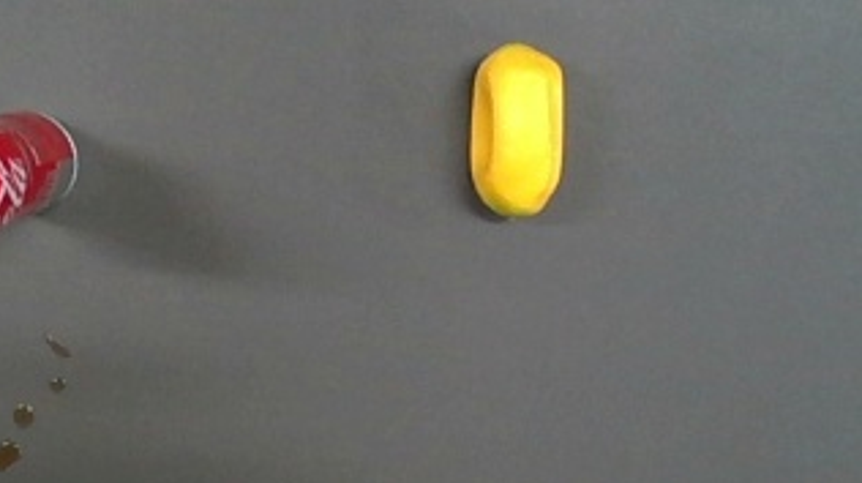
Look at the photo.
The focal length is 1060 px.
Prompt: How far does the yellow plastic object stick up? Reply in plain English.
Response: It's 5 cm tall.

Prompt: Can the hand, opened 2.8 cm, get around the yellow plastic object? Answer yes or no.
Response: no

